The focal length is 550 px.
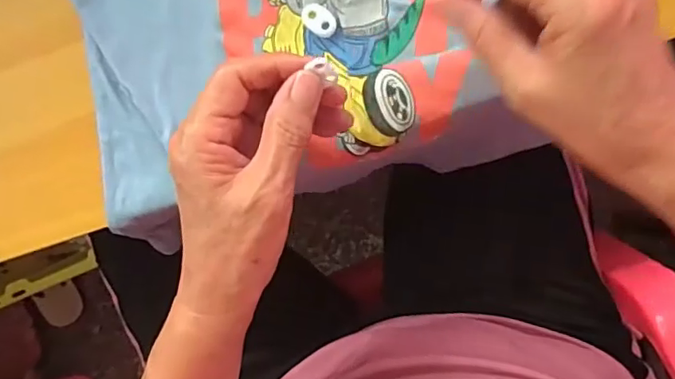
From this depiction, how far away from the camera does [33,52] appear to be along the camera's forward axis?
356 millimetres

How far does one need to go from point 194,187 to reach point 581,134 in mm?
179

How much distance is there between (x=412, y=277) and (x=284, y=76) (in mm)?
314

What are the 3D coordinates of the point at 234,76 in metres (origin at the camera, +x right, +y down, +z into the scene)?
(-0.049, -0.054, 0.260)

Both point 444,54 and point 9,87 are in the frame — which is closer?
point 444,54

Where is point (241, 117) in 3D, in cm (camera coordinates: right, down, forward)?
(-4.9, -3.7, 28.1)

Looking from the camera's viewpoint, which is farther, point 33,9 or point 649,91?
point 33,9

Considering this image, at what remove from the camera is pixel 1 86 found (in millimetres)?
362

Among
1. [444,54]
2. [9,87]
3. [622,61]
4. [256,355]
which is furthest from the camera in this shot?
[256,355]

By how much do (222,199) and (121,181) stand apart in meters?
0.13

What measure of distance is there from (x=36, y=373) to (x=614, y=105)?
38.57 inches

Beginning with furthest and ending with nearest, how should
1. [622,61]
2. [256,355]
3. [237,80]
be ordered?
[256,355], [237,80], [622,61]

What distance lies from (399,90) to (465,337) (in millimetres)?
192

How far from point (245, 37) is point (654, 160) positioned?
0.23m

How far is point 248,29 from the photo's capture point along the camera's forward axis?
1.117ft

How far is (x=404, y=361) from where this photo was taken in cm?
38.4

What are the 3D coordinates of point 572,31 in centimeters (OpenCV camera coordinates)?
(9.7, -6.6, 23.1)

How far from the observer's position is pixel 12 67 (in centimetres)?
35.9

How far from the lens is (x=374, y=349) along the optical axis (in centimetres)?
40.4

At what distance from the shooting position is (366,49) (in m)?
0.33

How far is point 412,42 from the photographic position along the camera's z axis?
33.2 centimetres

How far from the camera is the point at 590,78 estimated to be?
235 millimetres
